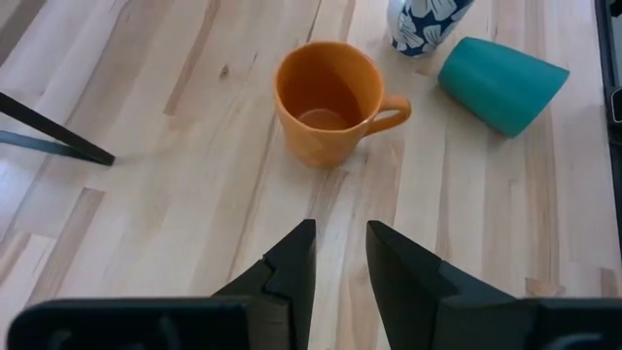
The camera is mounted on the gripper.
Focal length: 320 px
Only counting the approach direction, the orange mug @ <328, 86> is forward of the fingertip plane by 22 cm.
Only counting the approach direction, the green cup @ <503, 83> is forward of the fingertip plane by 21 cm.
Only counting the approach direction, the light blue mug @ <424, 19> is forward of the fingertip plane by 26 cm.
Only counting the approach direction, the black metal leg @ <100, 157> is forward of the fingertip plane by 19 cm.
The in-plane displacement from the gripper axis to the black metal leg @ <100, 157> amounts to 21 cm to the left and 3 cm down.
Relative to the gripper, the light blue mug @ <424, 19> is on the right.
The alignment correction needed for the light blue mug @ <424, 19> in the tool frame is 10 cm to the right and 10 cm up.
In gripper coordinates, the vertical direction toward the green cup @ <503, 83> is up.
